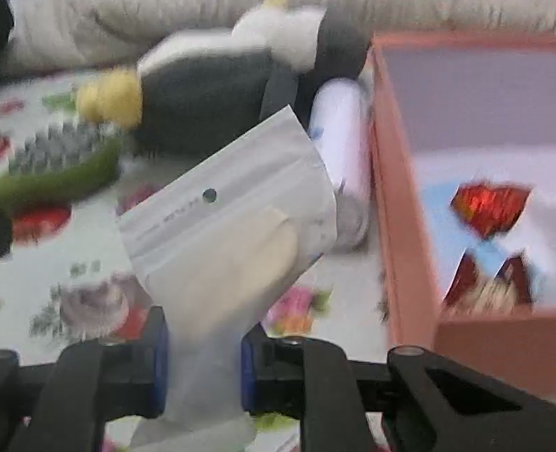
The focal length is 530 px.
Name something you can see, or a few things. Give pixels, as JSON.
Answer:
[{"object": "clear zip pouch", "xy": [231, 222]}]

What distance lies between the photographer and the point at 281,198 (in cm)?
17.9

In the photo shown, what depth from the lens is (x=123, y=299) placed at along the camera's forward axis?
1.260 feet

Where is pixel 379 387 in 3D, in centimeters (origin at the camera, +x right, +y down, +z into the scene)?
(2.0, 3.1, 9.9)

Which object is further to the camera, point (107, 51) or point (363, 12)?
point (107, 51)

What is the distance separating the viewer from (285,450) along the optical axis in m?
0.28

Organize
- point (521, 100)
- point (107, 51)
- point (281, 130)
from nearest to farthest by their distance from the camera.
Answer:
point (281, 130) → point (521, 100) → point (107, 51)

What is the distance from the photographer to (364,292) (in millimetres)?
378

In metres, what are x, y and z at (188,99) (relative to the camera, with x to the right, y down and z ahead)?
(-0.078, -0.112, 0.447)

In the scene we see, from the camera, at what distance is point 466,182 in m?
0.47

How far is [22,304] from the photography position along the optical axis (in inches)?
15.00

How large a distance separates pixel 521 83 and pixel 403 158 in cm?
27.1

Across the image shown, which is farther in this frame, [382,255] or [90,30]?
[90,30]

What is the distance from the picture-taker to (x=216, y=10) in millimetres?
721

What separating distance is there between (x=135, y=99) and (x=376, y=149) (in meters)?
0.21

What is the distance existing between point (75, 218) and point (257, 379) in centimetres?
41.2

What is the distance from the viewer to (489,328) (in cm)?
19.0

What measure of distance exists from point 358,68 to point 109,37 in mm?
417
